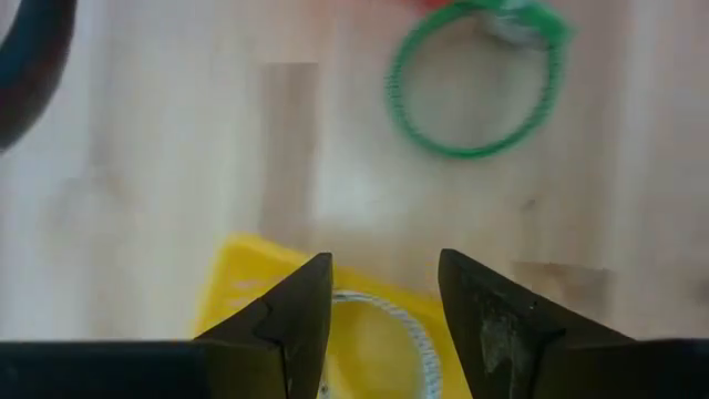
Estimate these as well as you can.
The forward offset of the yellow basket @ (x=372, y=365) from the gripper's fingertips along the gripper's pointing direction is 3.0 cm.
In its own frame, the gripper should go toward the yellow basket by 0.3 cm left and 6.8 cm down.
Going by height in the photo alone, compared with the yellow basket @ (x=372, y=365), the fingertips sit higher.
